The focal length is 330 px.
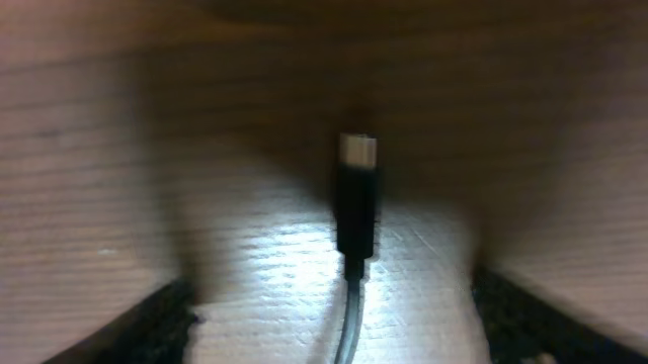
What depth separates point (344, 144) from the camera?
0.259 feet

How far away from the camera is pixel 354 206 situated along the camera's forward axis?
84mm

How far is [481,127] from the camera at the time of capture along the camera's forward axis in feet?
0.25

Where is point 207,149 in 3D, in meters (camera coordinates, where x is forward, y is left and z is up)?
(0.080, 0.028, 0.008)

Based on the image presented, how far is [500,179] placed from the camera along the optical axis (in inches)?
3.22

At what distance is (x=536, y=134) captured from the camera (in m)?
0.08

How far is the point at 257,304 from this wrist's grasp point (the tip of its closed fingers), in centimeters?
2.0

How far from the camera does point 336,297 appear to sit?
0.10 metres

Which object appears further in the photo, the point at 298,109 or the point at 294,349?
the point at 294,349

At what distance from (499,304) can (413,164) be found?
0.129 ft

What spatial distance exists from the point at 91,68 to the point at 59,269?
0.06m

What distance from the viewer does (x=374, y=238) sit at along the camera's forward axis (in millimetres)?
90

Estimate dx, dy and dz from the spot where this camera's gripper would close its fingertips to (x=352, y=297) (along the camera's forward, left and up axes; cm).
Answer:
(0.2, -1.0, 0.0)

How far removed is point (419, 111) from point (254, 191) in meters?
0.04

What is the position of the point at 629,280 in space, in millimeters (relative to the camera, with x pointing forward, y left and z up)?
(94, -89, -29)

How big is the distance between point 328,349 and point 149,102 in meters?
0.09

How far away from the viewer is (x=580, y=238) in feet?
0.29

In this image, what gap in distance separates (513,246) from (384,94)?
5.6 cm

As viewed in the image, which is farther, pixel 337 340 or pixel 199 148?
pixel 337 340

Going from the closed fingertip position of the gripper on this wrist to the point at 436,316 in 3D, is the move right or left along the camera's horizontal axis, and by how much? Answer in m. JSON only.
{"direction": "right", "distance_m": 0.036}

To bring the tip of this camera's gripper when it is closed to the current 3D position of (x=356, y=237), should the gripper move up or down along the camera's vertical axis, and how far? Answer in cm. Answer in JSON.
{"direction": "up", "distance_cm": 2.0}

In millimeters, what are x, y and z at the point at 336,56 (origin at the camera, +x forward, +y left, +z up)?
(71, -3, 27)

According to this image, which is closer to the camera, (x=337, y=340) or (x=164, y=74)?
(x=164, y=74)

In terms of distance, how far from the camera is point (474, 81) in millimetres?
73
